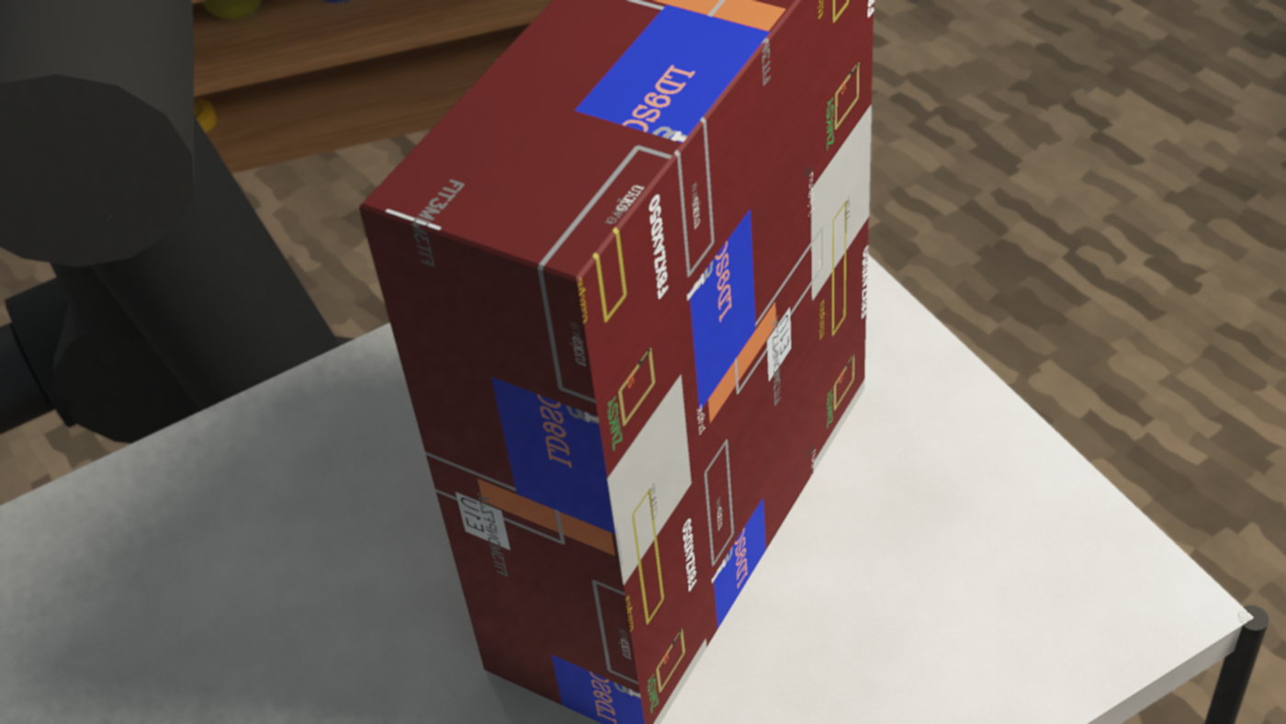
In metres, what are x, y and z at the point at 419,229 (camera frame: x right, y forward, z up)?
(-0.051, 0.391, 0.030)

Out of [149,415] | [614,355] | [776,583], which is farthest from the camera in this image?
[149,415]

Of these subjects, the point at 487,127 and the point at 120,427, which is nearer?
the point at 487,127

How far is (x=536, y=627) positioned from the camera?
0.50 m

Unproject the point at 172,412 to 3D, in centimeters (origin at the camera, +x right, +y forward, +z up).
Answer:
(-26.5, 96.5, -2.8)

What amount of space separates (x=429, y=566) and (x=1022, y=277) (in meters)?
1.56

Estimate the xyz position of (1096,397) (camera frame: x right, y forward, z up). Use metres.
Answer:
(0.502, 1.897, -0.039)

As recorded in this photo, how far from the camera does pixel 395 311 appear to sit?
1.378ft

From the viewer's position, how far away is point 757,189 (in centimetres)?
45.2

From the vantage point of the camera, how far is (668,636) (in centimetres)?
50.4

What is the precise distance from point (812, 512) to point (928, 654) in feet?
0.22

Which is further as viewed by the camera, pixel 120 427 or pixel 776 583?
pixel 120 427

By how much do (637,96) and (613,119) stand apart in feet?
0.03

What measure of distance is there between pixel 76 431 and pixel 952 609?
1.63 m

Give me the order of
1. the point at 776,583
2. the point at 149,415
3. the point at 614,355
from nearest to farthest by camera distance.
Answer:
the point at 614,355 < the point at 776,583 < the point at 149,415

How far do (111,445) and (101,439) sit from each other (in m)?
0.02

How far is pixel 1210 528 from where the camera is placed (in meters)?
1.77

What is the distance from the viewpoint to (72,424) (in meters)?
0.97

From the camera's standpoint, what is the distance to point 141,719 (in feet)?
1.77

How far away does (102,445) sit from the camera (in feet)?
6.45

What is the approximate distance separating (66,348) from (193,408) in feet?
0.27

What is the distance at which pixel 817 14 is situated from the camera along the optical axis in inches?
17.75

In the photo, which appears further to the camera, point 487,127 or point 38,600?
point 38,600
